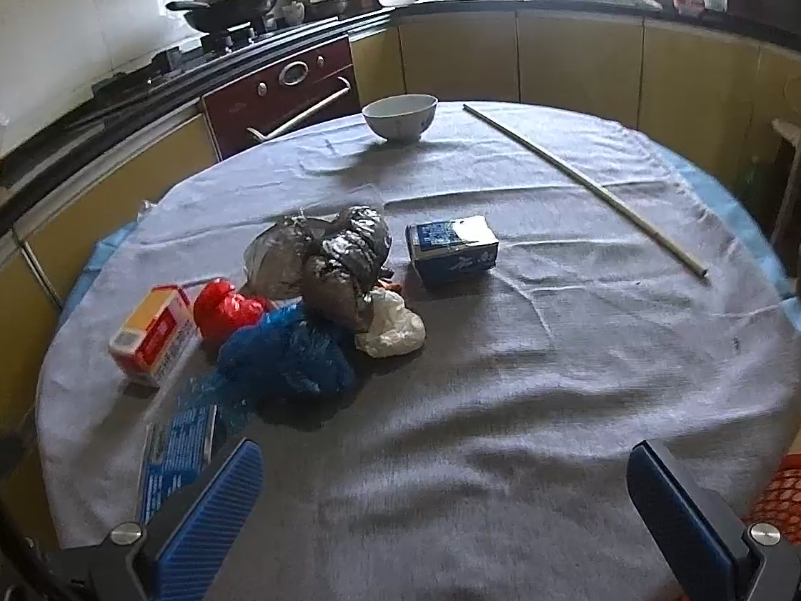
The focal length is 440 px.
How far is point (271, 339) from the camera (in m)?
0.271
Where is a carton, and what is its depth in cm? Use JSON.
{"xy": [156, 333], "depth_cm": 31.6}
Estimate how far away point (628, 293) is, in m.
0.347
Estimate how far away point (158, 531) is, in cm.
6.4
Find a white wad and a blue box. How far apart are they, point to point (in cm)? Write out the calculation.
White wad: at (396, 333), depth ≈ 30.9 cm
Blue box: at (453, 251), depth ≈ 34.6 cm
Offset across the image ≈ 7.5 cm
Depth offset = 34.6 − 30.9 = 3.7 cm
Straight-line distance = √(offset across the image² + depth offset²) = √(7.5² + 3.7²) = 8.4 cm
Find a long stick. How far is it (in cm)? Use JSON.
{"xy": [587, 183], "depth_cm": 48.6}
